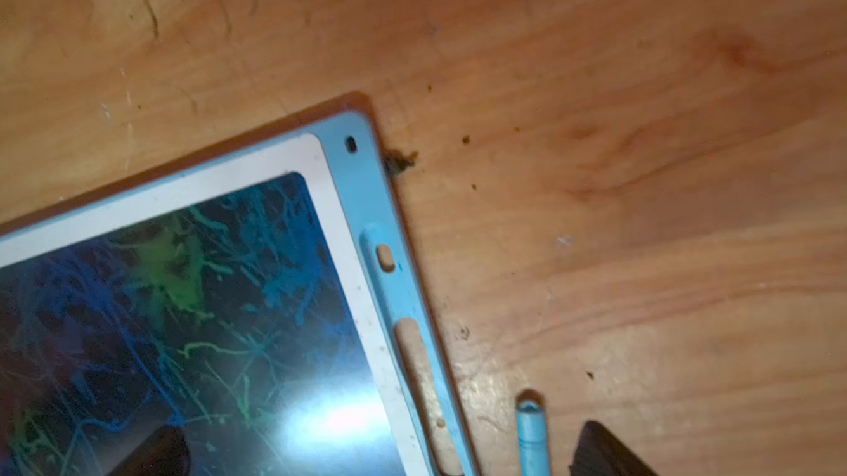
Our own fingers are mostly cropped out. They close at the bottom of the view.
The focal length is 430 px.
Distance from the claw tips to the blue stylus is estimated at 2.4 inches.
